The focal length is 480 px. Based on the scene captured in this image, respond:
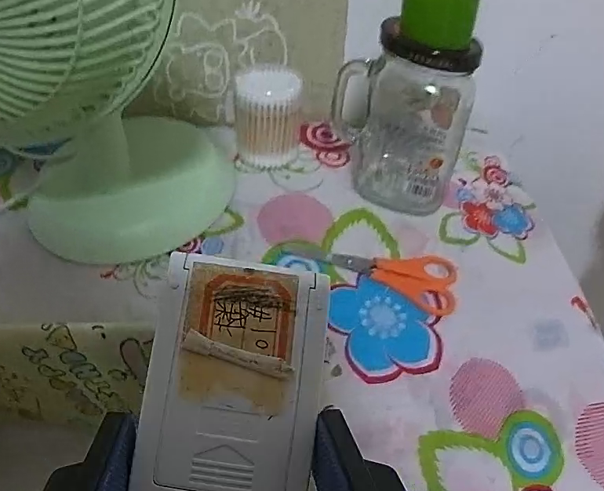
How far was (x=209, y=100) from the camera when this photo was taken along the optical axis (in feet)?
1.456

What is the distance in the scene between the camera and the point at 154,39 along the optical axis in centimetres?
20.1

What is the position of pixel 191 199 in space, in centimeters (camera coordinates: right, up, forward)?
(-8.3, 3.5, 35.6)

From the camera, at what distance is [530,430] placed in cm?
26.1

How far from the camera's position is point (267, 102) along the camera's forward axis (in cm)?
36.7

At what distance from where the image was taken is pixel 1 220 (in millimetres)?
353

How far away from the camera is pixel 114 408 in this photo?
8.17 inches

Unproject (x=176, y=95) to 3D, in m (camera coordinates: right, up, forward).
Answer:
(-0.115, 0.145, 0.435)

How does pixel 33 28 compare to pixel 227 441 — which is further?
pixel 33 28

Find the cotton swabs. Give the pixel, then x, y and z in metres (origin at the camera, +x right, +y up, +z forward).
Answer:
(268, 118), at (-0.025, 0.102, 0.380)

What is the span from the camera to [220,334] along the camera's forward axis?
0.117m

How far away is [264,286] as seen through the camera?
0.407 ft

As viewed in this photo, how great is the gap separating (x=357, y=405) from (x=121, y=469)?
193 millimetres

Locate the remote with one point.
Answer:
(220, 471)

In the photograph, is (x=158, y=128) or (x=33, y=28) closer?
(x=33, y=28)

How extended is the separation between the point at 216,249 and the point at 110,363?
0.165 meters

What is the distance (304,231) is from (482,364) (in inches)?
6.27
